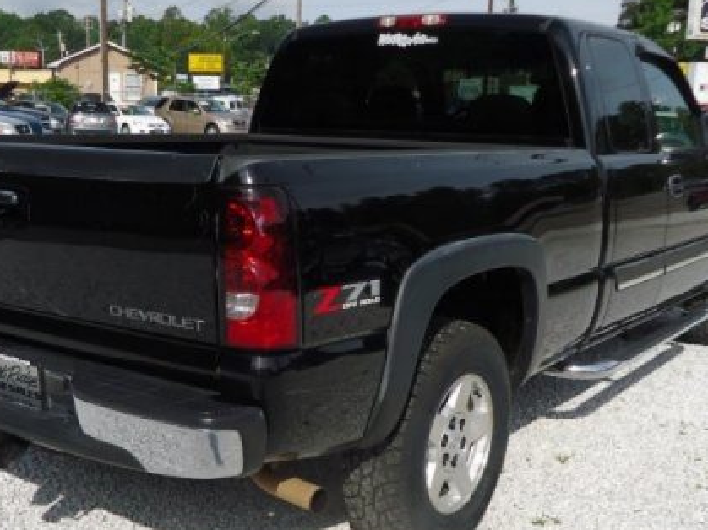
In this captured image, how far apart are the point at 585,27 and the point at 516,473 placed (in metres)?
2.09

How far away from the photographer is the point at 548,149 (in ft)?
13.4

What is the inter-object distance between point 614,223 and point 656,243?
71 centimetres

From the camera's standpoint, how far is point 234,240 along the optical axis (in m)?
2.56

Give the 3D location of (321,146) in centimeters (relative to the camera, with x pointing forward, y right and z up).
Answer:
(427, -15, 53)

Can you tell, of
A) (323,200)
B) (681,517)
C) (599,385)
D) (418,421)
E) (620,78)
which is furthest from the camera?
(599,385)

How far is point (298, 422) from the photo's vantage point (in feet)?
8.86

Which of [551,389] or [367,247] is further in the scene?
[551,389]

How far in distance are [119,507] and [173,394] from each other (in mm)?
1346

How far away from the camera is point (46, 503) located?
3809mm

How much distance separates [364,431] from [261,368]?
20.1 inches

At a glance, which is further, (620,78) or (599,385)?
(599,385)

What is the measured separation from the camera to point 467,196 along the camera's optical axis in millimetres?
3316

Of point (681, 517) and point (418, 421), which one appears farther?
point (681, 517)

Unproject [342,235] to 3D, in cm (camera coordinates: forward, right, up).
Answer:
(275, -4, 8)

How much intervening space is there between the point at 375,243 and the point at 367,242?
45mm

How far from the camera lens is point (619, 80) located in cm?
479

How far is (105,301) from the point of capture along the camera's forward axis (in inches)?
113

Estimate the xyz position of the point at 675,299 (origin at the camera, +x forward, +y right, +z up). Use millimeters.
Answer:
(5751, 1904, -212)

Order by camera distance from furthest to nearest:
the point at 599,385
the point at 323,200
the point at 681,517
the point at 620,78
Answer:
the point at 599,385
the point at 620,78
the point at 681,517
the point at 323,200

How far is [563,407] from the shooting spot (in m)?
5.25

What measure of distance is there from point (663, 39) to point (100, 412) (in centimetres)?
8050

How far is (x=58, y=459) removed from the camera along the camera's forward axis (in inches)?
167
